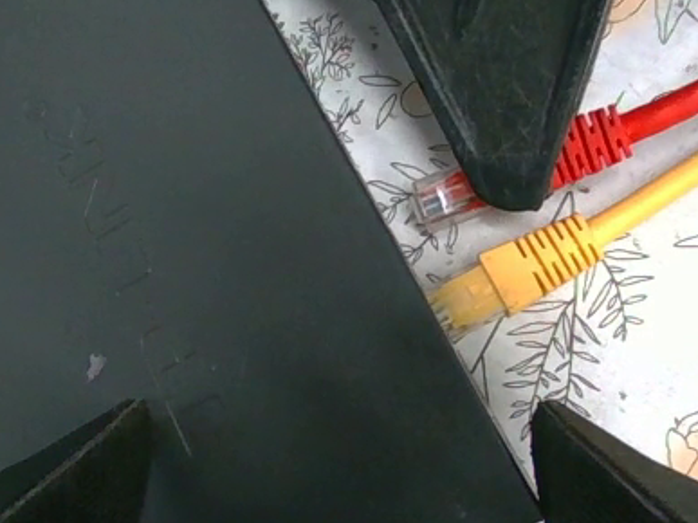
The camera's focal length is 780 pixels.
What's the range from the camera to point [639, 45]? 6.7 in
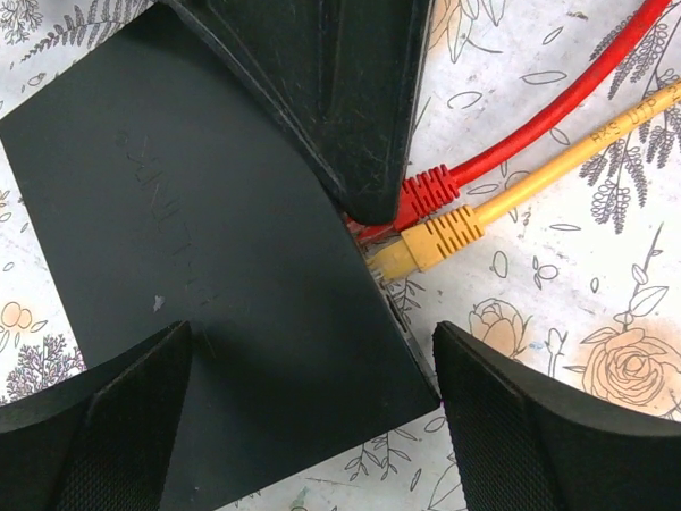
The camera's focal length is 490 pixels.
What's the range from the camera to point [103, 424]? 3.3 in
